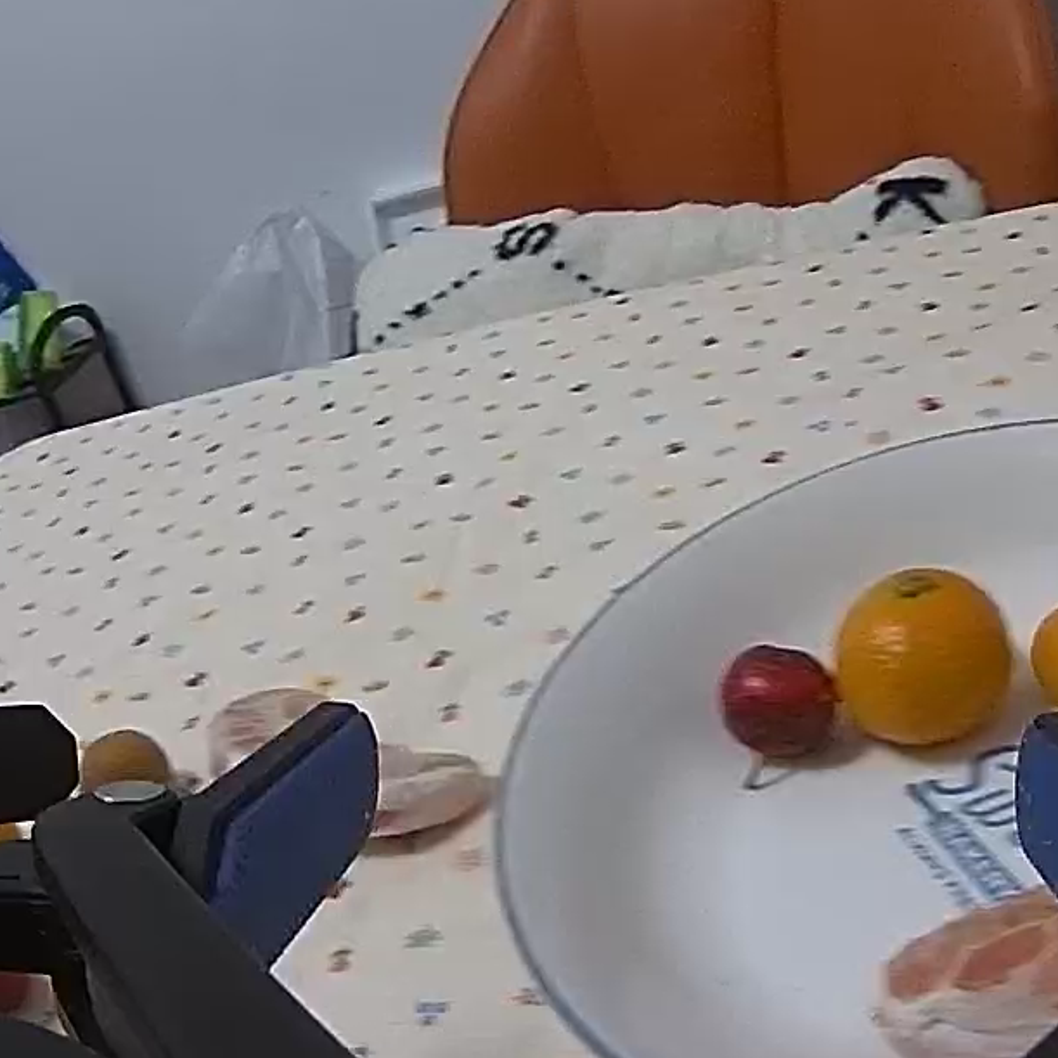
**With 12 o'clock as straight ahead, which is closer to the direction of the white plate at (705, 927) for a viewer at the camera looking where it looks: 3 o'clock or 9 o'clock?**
3 o'clock.

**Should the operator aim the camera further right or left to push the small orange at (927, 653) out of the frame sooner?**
Left.

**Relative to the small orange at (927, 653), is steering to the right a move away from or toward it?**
Toward.

